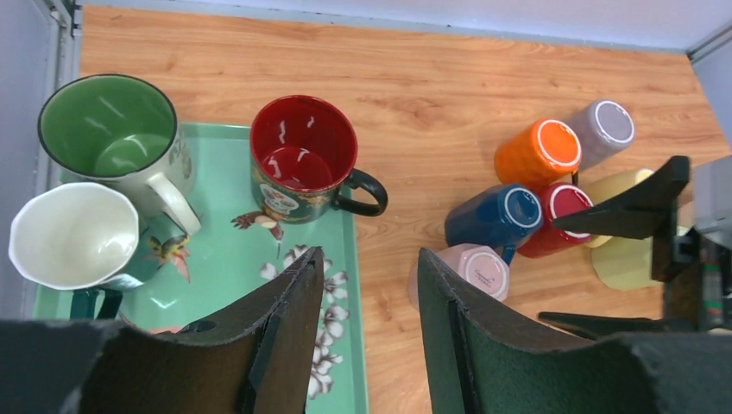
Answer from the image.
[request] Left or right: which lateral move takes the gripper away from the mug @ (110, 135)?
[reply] Right
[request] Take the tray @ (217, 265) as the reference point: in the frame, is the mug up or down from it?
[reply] Up
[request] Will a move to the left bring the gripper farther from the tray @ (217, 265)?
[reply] No
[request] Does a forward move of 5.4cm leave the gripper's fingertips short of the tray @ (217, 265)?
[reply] Yes
